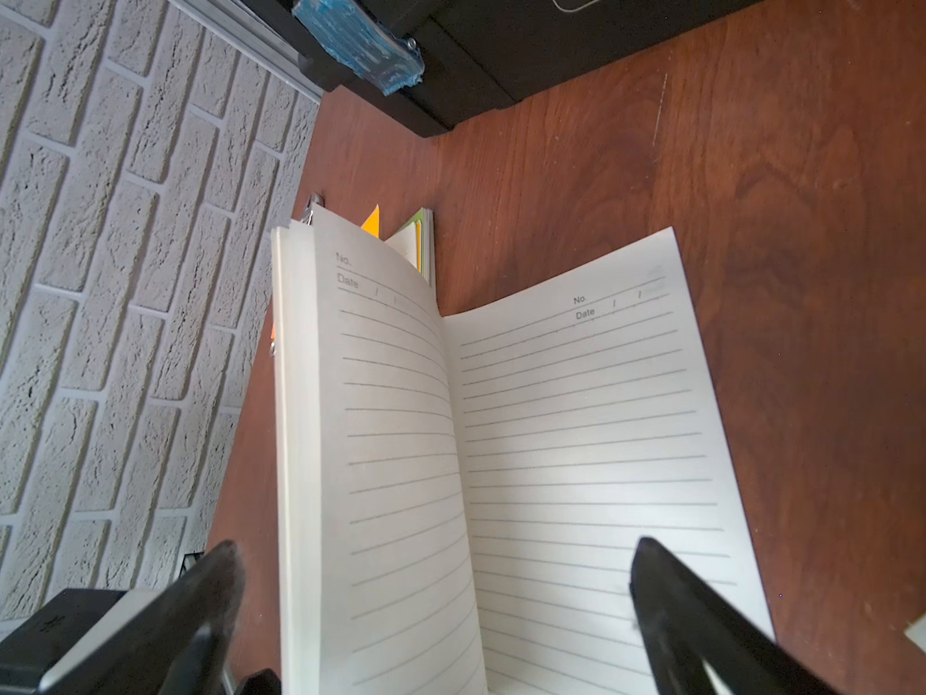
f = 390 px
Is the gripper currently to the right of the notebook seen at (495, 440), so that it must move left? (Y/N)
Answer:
N
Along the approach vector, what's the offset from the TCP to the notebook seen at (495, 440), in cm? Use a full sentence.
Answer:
Along where the gripper points, the separation between its tips and the notebook seen at (495, 440) is 11.3 cm.
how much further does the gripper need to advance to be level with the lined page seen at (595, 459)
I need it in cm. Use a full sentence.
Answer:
Along the tool axis, the lined page seen at (595, 459) sits beyond the tool tip by 7.6 cm.
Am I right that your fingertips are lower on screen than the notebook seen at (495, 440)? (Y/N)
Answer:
Y.
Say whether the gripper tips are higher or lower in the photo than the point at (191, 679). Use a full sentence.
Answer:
In the photo, the gripper tips appear higher than the point at (191, 679).
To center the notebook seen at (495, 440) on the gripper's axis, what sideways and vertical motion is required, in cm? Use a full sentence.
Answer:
To line the gripper up with the notebook seen at (495, 440) in its own frame, it should move 3.0 cm right and 5.8 cm down.
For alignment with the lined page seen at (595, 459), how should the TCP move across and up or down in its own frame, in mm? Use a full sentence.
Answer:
The alignment correction needed for the lined page seen at (595, 459) in the gripper's own frame is 70 mm right and 38 mm down.
